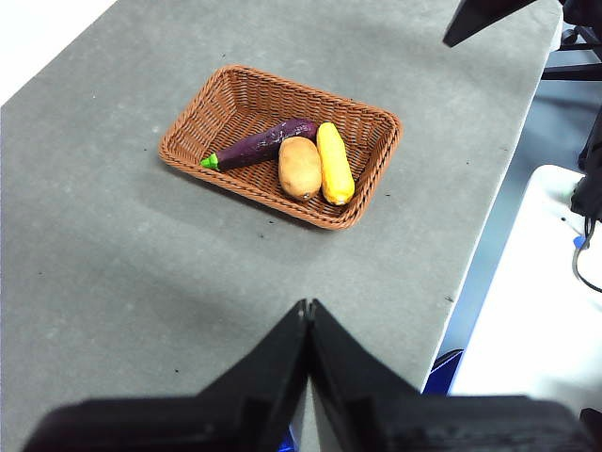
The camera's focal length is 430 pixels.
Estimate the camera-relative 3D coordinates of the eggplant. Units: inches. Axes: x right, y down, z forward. [-2.7, -4.2, 23.0]
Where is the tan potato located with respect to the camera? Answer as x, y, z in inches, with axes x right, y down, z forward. [-0.4, -3.1, 21.4]
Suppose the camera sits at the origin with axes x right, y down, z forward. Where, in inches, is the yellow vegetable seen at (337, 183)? [1.5, -2.2, 21.4]
